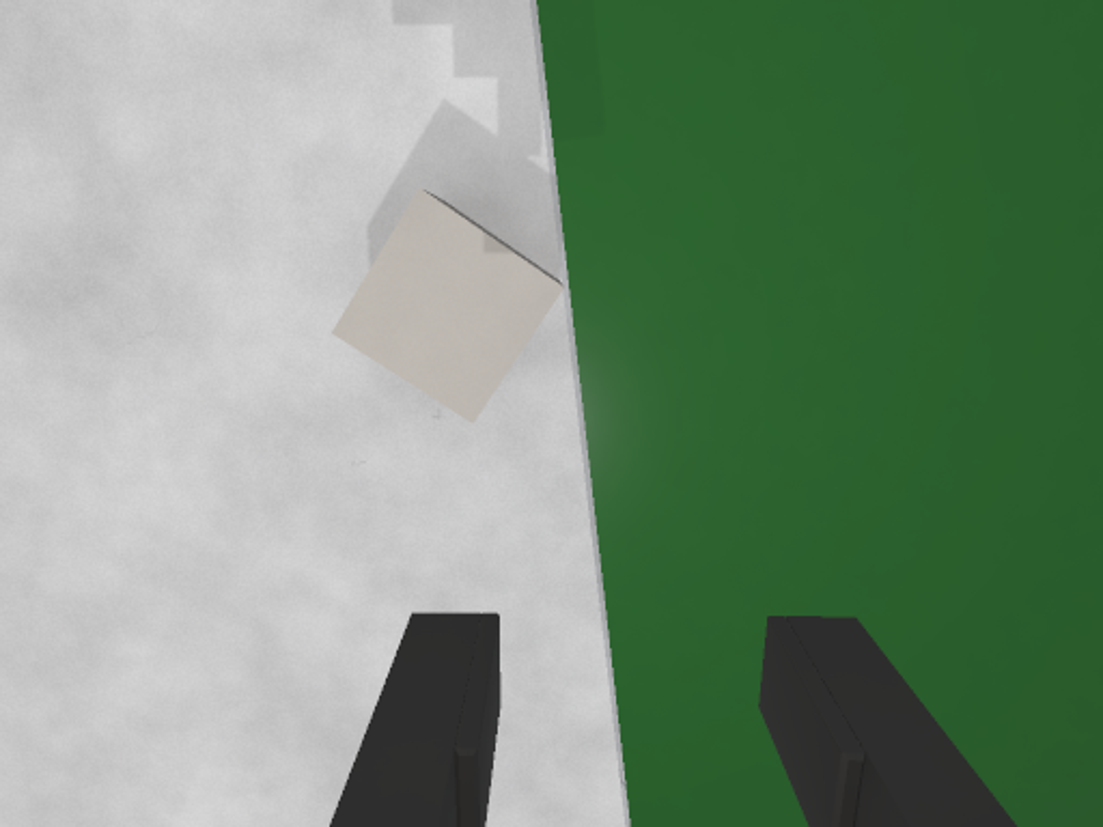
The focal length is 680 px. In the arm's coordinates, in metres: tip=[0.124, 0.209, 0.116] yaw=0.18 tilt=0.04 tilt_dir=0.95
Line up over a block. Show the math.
Block: at (447, 306)
Where the gripper would land: (577, 419)
Gap right in the picture ≈ -0.035 m
Gap up in the picture ≈ 0.040 m
Picture right, in the arm's axes = (cos(yaw), sin(yaw)) = (cos(0.18), sin(0.18)) = (0.984, 0.179)
Picture up, in the arm's axes = (-sin(yaw), cos(yaw)) = (-0.179, 0.984)
Move = gap right × picture right + gap up × picture up = -0.035 × (0.984, 0.179) + 0.040 × (-0.179, 0.984) = (-0.042, 0.033) m
Goal = tip + move = (0.124, 0.209) + (-0.042, 0.033) = (0.082, 0.242) m
Distance to move = √((-0.042)² + 0.033²) = 0.053 m
Lined up before moving (within 0.02 m)? 0.053 ≥ 0.02, so no
